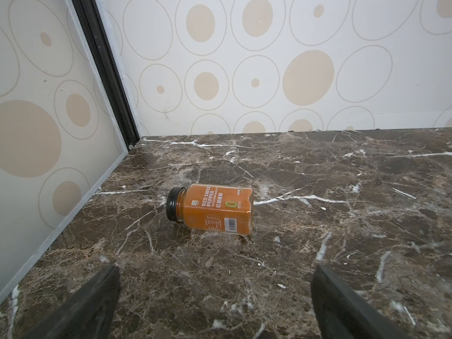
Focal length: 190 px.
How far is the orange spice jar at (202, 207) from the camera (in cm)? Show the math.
True span ~ 10.7 cm
Edges: (166, 204), (252, 212)
Span in pixels = sqrt((252 - 166)**2 + (212 - 204)**2) = 86 px
Depth = focal length * true span / span in pixels = 190 * 10.7 / 86 = 23.6 cm
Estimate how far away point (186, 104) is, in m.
0.480
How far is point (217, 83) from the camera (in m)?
0.448
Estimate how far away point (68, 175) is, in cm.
35.5
